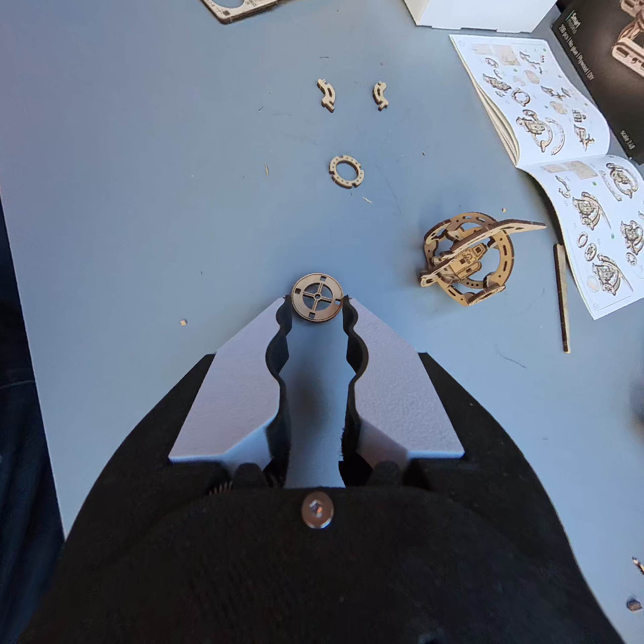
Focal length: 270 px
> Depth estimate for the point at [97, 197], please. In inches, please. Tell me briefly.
Somewhere near 5.9in.
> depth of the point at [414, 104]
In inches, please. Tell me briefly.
Its depth is about 9.1in.
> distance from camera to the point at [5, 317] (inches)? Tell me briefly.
5.7in.
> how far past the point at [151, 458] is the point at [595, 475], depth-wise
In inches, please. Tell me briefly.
by 5.0in
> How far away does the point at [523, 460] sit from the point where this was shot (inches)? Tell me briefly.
That's 2.4in.
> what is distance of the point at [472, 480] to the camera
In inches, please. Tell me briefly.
About 2.3in from the camera.
